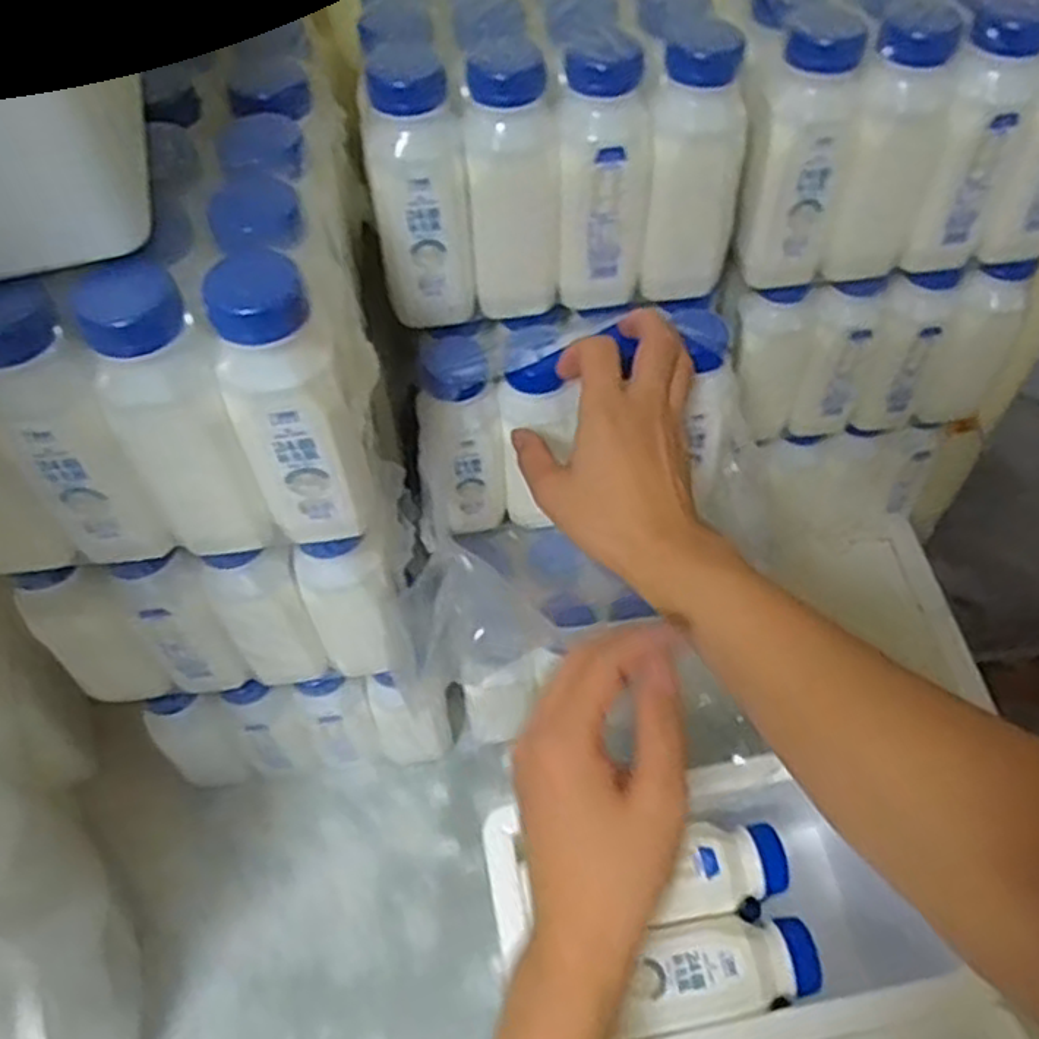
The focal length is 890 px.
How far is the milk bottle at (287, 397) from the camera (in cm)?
40.3
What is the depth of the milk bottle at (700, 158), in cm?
50.0
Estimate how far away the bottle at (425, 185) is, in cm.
49.2
